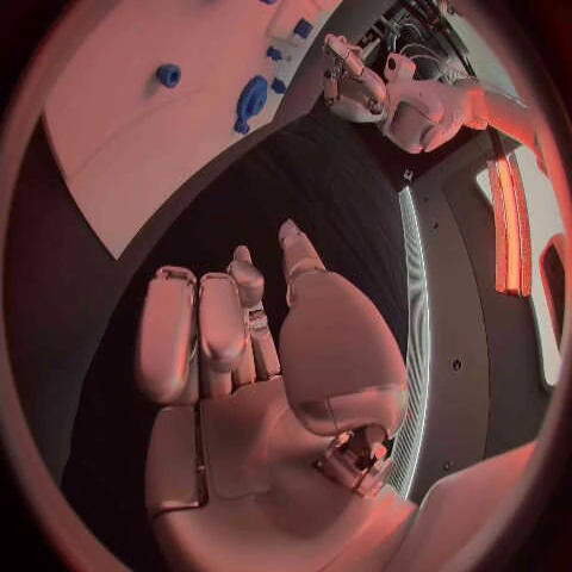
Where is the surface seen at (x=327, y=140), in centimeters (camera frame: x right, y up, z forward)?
(43.5, 112.2, 127.6)

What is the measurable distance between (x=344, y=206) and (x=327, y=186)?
18.7 cm

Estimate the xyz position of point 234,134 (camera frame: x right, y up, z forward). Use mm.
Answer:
(-83, 210, 225)

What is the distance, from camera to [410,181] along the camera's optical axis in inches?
80.78

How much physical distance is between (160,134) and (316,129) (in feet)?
5.317

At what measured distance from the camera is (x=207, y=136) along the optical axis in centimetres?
17.1

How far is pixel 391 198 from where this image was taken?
6.226 ft

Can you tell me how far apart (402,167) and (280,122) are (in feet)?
9.412

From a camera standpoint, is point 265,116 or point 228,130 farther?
point 265,116

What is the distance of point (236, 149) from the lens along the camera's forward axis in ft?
0.988

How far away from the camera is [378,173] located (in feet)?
6.150

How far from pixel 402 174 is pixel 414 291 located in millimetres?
1896

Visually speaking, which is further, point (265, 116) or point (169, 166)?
point (265, 116)

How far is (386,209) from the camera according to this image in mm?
1639

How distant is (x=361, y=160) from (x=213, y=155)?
2.084 m

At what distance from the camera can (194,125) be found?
0.134 meters

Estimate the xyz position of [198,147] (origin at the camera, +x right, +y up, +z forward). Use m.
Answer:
(-0.113, 0.150, 0.170)

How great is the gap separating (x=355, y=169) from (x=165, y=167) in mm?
1795

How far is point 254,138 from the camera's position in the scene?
1.118 feet

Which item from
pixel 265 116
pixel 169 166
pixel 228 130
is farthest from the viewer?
pixel 265 116

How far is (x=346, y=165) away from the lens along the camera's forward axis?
1.328m

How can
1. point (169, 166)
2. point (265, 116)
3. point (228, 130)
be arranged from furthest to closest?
1. point (265, 116)
2. point (228, 130)
3. point (169, 166)
